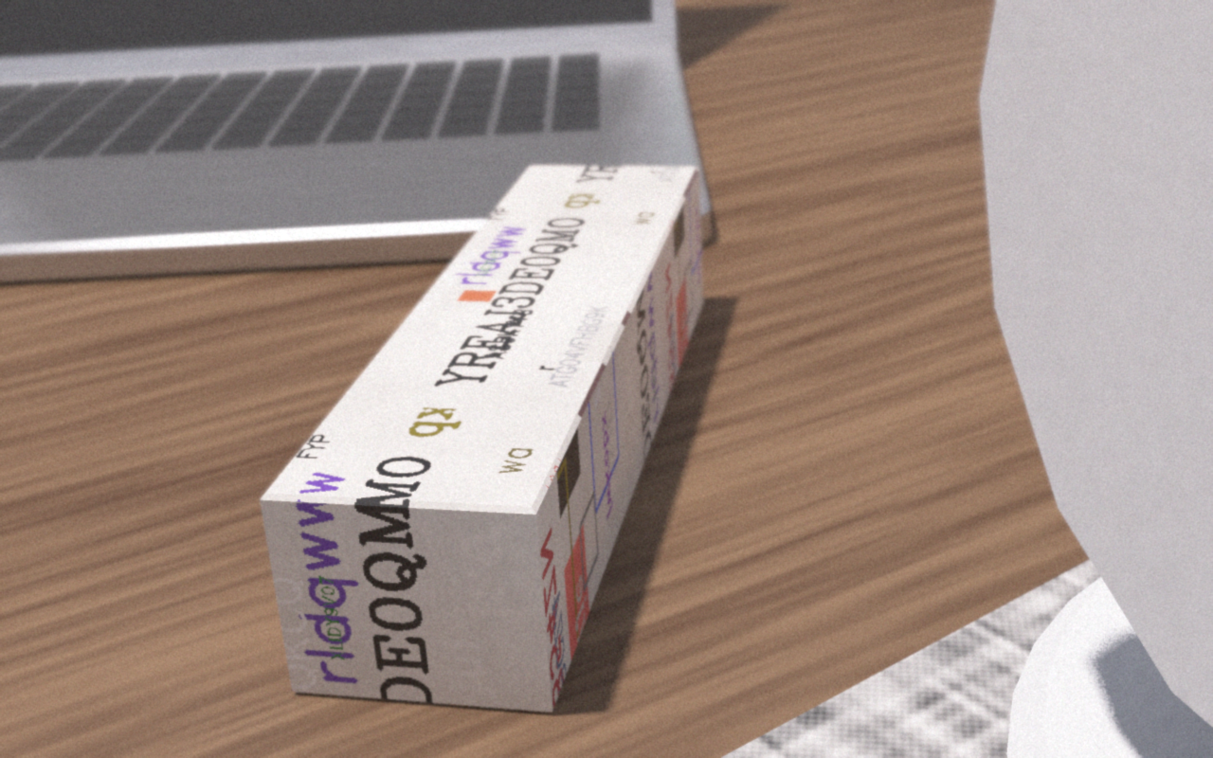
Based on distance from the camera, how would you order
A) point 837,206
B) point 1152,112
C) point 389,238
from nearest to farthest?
point 1152,112
point 389,238
point 837,206

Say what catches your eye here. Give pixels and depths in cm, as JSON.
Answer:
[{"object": "laptop", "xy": [310, 126], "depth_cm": 52.7}]

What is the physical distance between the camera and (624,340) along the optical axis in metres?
0.288

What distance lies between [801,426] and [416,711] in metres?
0.119

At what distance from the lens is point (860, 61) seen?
627mm

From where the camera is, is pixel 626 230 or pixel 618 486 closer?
pixel 618 486

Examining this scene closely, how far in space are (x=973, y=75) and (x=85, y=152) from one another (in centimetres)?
33.2

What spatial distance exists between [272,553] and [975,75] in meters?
0.434

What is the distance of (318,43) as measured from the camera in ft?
2.040

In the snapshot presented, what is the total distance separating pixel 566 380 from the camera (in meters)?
0.265

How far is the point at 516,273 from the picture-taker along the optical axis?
31.5 centimetres

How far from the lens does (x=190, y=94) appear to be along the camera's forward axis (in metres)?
0.580

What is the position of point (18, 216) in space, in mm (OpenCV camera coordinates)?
(-175, -48, 454)

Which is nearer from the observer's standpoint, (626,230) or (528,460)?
(528,460)

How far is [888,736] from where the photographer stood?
0.230 m

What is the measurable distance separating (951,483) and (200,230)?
0.234 m

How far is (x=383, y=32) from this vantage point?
24.43 inches

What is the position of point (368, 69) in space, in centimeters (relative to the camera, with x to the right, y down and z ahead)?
(-9.4, -12.2, 60.3)
